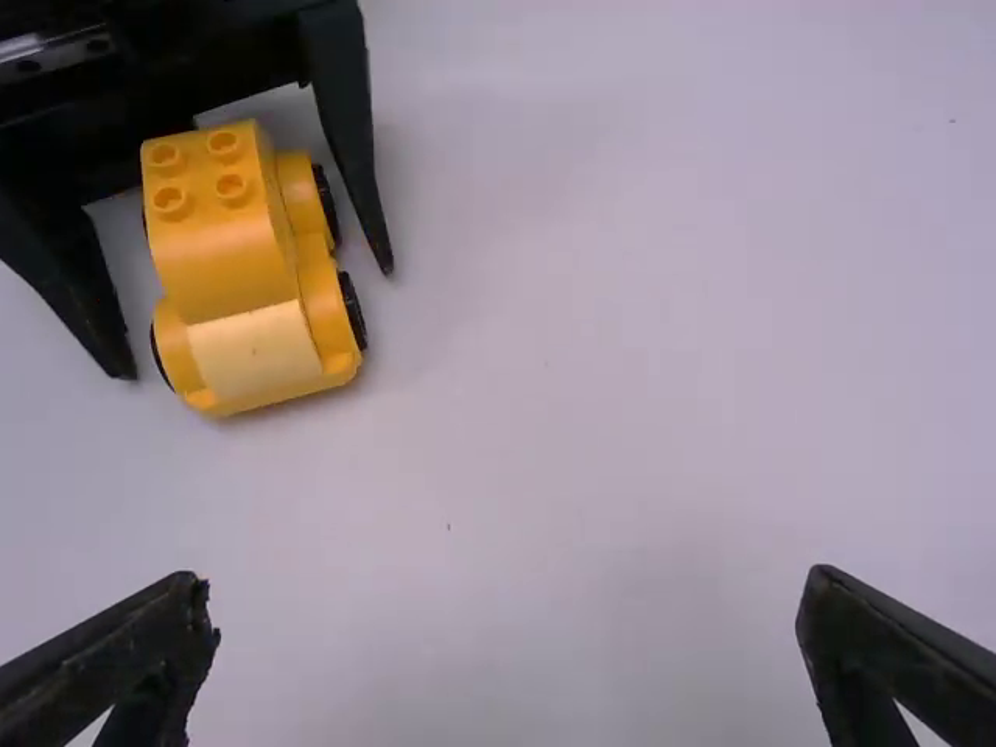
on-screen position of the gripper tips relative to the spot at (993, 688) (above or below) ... above
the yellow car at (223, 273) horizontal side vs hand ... left
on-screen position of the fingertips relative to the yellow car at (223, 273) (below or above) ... below
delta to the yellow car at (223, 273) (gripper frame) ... 7.5 cm left, 2.8 cm up and 8.8 cm forward
